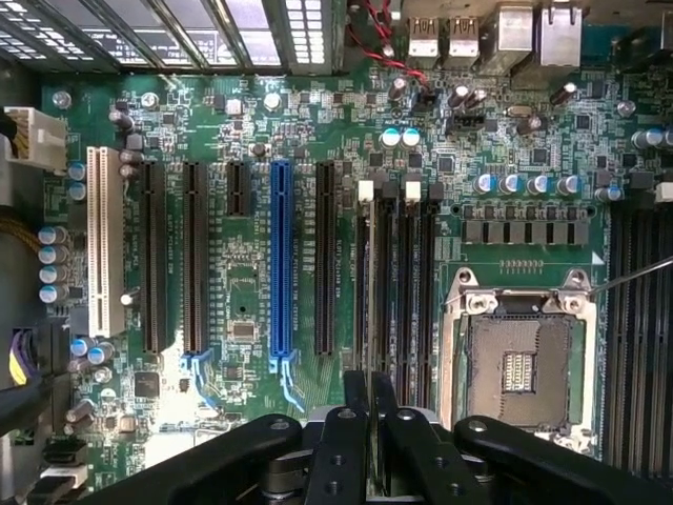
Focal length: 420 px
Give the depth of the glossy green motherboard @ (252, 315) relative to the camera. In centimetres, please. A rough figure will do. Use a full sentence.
In camera coordinates, the glossy green motherboard @ (252, 315) has a depth of 20 cm.
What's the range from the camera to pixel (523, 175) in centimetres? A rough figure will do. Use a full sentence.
The depth of pixel (523, 175) is 20 cm.
